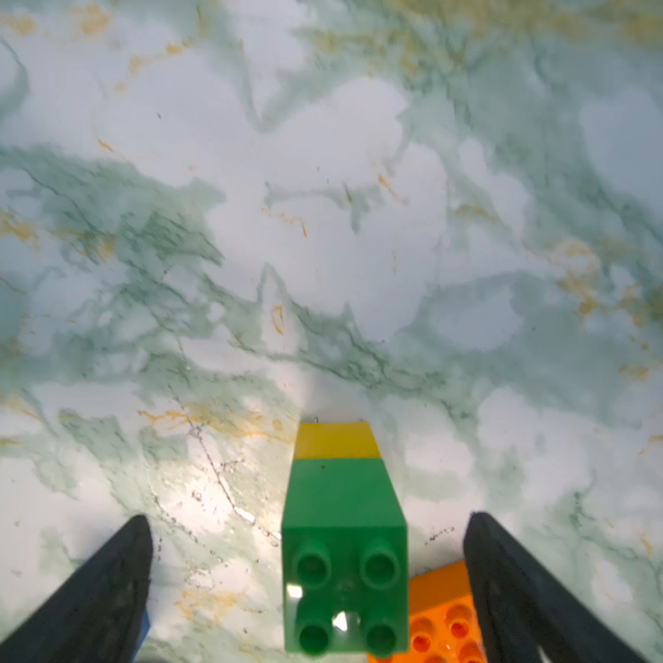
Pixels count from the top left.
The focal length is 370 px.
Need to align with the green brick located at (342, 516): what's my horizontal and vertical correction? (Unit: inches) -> Move 0.4 inches to the right and 0.2 inches up.
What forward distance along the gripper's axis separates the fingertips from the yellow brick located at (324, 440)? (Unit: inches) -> 2.0 inches.
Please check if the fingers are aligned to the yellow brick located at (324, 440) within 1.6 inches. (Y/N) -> Y.
